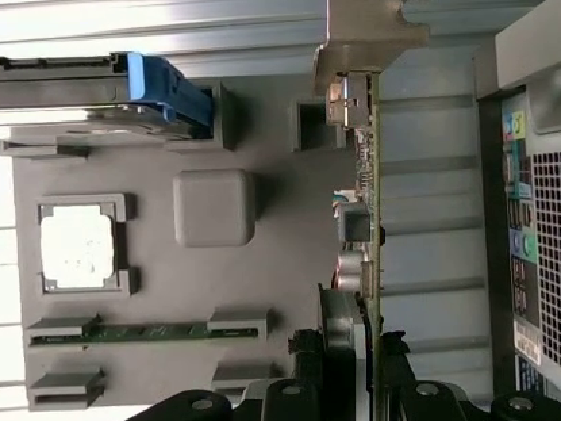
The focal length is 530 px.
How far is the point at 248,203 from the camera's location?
203mm

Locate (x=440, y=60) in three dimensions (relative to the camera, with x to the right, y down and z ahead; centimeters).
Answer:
(10.3, -9.7, 33.3)

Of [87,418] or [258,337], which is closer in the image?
[258,337]

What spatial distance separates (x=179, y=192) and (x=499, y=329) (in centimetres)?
23.0

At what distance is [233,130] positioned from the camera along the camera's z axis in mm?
334

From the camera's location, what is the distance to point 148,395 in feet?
1.16

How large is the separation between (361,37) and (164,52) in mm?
246

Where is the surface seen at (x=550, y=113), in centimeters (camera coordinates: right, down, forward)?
(13.7, -4.9, 25.9)

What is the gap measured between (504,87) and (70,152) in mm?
251

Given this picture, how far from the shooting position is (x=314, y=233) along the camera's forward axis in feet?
1.12

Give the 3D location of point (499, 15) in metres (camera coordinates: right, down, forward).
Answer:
(0.141, -0.126, 0.329)

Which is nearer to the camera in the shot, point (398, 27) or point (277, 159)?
point (398, 27)

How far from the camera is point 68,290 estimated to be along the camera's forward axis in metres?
0.34

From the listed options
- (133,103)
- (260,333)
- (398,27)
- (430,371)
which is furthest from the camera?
(430,371)

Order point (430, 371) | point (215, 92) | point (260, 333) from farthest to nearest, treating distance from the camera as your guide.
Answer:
point (430, 371), point (260, 333), point (215, 92)

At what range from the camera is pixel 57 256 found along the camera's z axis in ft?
1.10

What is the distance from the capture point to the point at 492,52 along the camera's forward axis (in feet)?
0.94

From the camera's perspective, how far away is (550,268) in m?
0.27

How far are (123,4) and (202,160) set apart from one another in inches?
4.45

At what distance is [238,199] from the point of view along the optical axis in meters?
0.20

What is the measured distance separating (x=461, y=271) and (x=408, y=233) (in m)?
0.04

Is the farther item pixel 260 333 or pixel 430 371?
pixel 430 371

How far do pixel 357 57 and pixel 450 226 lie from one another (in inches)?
9.01
